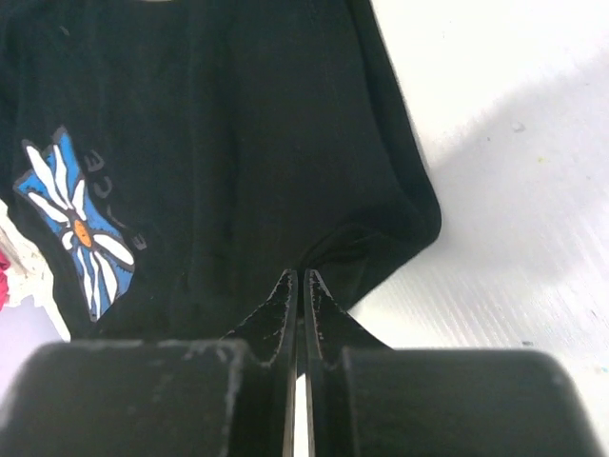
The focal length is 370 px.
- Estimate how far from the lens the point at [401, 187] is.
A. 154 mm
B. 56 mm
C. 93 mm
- A. 154 mm
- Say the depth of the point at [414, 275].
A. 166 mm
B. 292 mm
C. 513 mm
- A. 166 mm
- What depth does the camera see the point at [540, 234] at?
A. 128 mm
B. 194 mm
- A. 128 mm
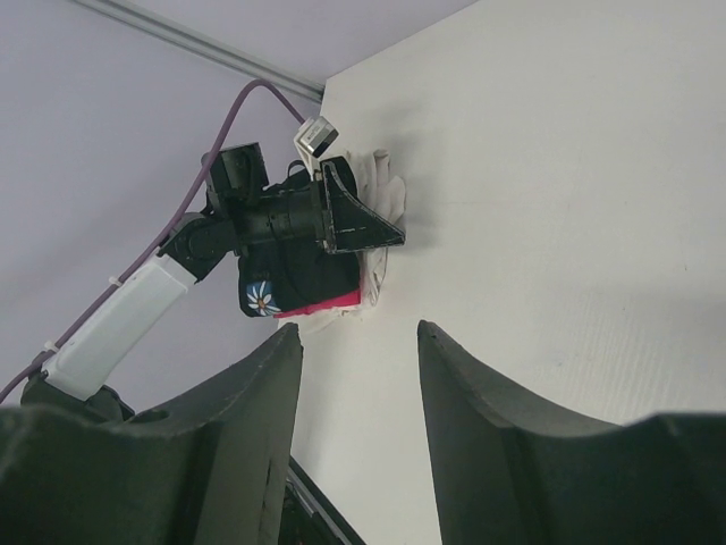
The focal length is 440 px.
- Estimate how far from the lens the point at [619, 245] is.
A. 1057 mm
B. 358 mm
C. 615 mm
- B. 358 mm
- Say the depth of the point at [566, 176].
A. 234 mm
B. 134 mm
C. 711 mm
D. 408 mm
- D. 408 mm
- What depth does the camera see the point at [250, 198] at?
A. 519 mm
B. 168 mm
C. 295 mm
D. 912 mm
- A. 519 mm
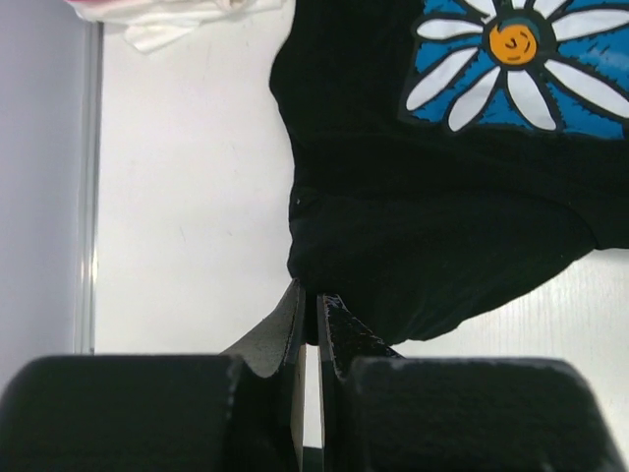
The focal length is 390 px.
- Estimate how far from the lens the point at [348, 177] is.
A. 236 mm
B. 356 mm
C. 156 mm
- B. 356 mm
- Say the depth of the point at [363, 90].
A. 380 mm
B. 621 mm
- A. 380 mm
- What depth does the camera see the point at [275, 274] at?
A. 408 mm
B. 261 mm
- A. 408 mm
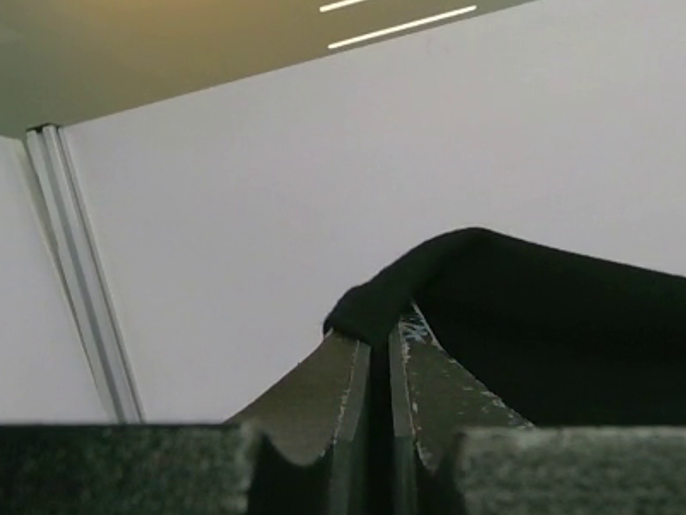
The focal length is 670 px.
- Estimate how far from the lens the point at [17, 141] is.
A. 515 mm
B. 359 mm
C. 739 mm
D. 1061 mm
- C. 739 mm
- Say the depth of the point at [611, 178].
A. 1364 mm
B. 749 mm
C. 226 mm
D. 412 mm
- B. 749 mm
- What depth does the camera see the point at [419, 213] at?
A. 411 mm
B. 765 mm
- B. 765 mm
